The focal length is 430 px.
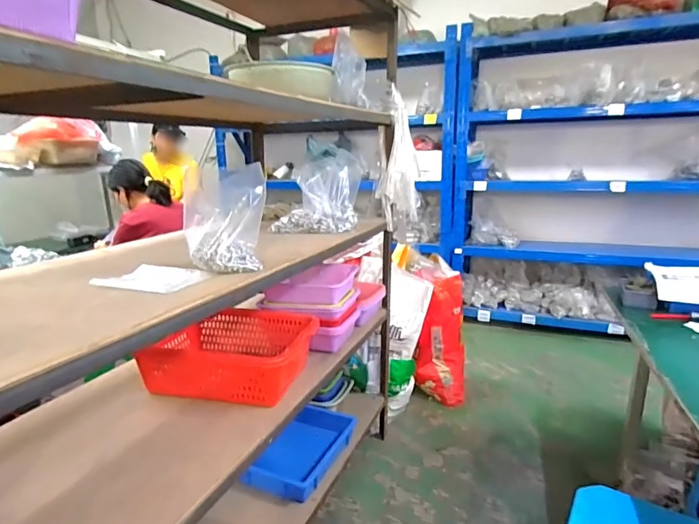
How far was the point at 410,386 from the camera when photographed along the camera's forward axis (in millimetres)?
1889

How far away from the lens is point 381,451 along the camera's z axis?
178.5 centimetres

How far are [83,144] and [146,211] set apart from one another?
0.72 metres

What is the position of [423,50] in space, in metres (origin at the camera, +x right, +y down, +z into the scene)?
(0.455, -1.287, 2.616)

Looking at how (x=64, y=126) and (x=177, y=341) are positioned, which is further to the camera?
(x=64, y=126)

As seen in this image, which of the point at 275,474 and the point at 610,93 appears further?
the point at 610,93

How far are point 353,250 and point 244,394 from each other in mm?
1119

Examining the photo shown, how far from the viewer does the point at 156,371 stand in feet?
3.79

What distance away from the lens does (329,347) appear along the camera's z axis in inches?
52.19

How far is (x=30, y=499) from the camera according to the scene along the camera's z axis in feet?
2.64

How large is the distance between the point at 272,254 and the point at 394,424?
3.694 feet

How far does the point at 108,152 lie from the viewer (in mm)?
2324

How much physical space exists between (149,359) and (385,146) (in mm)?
1035

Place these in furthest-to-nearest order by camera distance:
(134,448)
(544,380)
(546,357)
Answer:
1. (546,357)
2. (544,380)
3. (134,448)

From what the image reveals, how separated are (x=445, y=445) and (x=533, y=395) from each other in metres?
0.51

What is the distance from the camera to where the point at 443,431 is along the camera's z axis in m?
1.93

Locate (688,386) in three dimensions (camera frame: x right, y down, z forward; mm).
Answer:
(718, 264, 894)

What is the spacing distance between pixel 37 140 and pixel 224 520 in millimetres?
1784

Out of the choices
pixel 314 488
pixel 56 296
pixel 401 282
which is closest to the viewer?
pixel 56 296

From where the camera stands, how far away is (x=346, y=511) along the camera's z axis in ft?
4.95

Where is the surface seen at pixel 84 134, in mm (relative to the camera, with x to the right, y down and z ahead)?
(-1286, -621, 2134)

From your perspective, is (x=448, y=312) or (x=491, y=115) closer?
(x=448, y=312)

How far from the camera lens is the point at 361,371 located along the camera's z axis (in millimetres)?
1763
